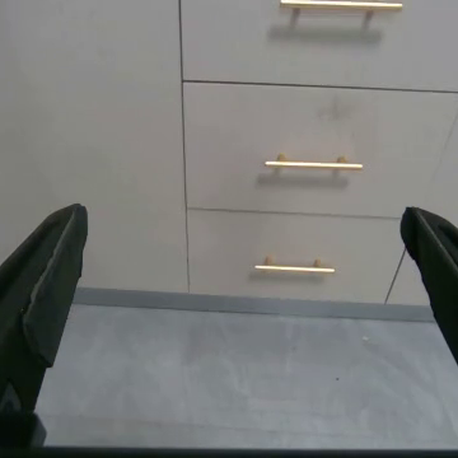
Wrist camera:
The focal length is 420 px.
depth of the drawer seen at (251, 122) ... 64 cm
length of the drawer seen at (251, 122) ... 41 cm
